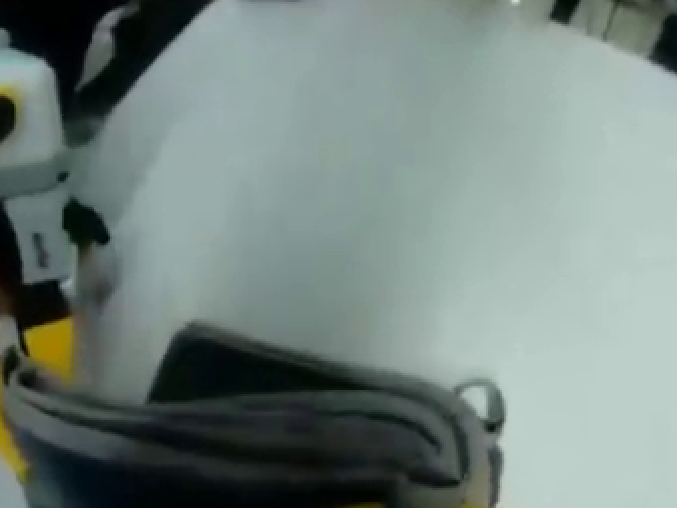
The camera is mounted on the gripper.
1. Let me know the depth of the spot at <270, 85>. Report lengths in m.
0.333
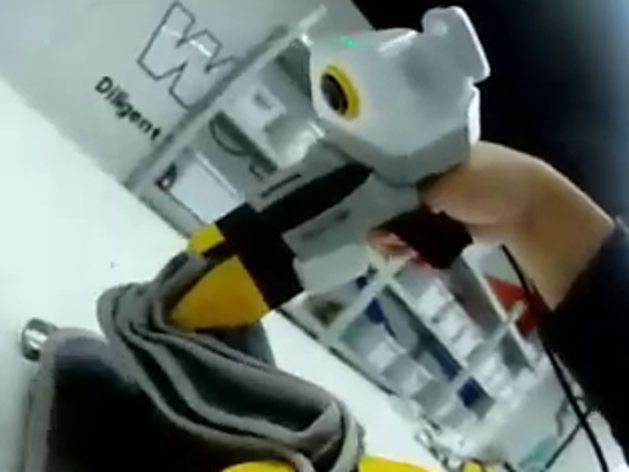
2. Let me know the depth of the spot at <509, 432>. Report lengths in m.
5.049
